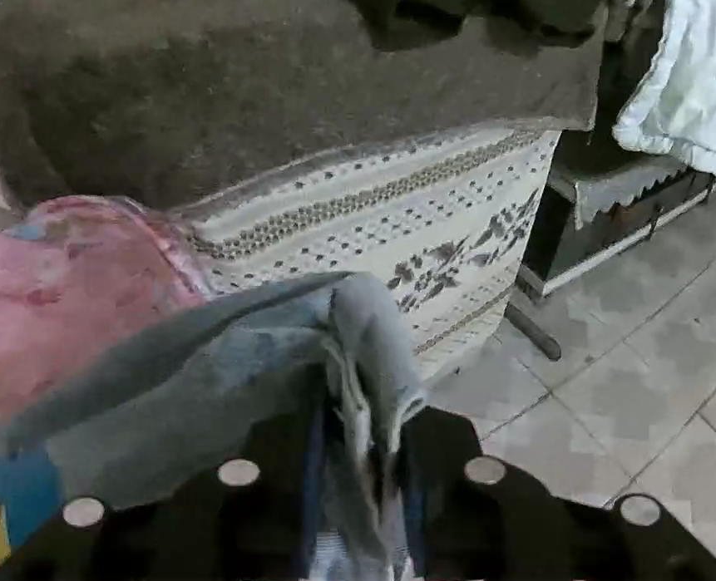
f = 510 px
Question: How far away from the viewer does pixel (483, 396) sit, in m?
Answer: 1.121 m

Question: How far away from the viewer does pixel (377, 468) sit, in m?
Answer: 0.099 m

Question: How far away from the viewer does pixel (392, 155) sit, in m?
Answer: 0.566 m

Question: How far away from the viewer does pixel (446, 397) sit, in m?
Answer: 1.117 m

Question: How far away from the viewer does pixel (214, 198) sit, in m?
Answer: 0.426 m

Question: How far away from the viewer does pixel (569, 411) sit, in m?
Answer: 1.090 m

